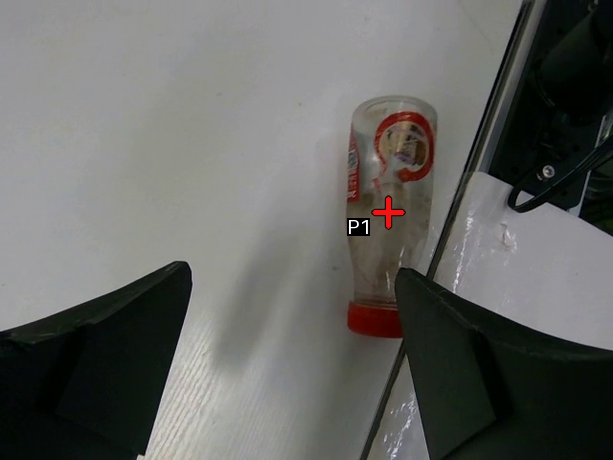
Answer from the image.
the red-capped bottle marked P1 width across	56 millimeters
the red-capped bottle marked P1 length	150 millimeters
